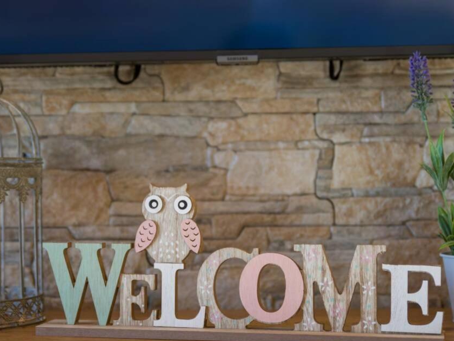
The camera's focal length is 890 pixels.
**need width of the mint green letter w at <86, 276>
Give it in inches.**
3.5 inches

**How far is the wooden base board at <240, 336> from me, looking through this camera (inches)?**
34.0 inches

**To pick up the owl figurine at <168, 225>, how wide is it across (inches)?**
2.3 inches

